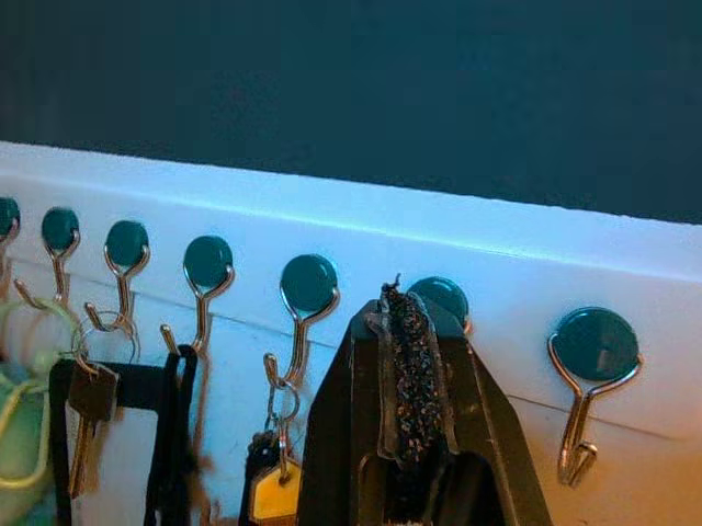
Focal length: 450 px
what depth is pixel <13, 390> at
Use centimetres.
18.3 centimetres

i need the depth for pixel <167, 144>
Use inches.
7.0 inches

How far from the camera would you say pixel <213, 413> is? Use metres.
0.164 metres

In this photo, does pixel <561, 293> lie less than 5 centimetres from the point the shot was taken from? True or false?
false

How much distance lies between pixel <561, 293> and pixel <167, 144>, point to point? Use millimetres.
154 millimetres

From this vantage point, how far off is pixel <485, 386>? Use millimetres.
80 millimetres

